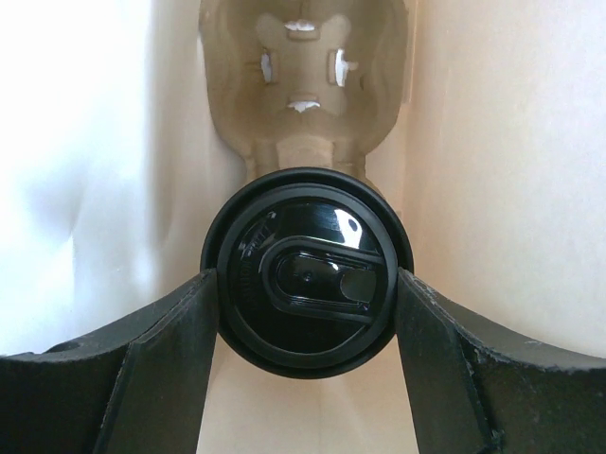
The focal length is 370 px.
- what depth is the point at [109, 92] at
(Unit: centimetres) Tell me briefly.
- Relative to the camera, the point at [109, 92] sits at a depth of 20.7cm.
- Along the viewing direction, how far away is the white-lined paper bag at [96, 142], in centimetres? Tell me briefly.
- The range from the camera to the white-lined paper bag at [96, 142] is 21.2cm.
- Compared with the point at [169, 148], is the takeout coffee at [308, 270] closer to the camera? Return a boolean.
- True
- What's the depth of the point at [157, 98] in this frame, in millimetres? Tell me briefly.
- From where the picture was taken, the point at [157, 98] is about 218mm away.
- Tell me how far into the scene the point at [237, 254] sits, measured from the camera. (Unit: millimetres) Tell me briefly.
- From the viewpoint of this photo, the point at [237, 254] is 141mm away.
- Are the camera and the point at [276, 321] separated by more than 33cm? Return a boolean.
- False
